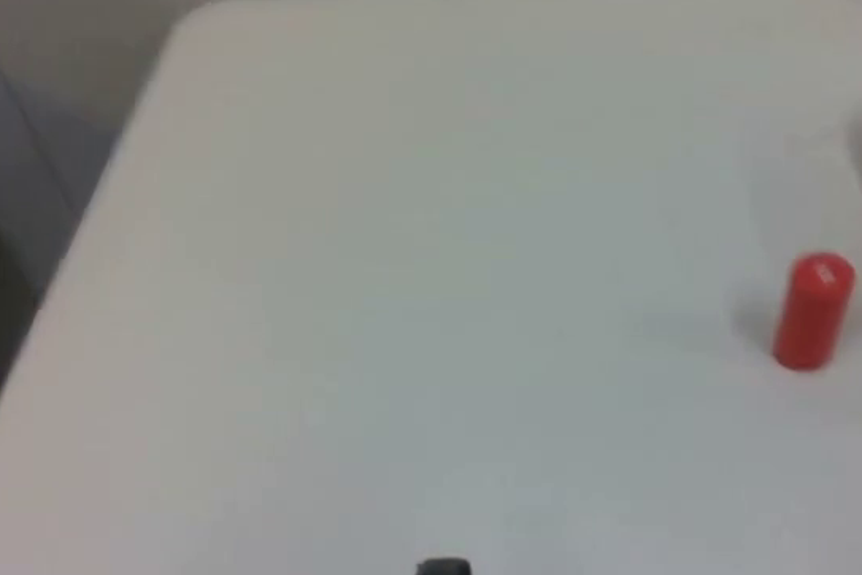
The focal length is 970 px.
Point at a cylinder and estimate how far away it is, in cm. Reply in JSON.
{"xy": [811, 312], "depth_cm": 46.2}
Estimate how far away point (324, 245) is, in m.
0.577
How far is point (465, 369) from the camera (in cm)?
50.8
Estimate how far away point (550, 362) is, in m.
0.507
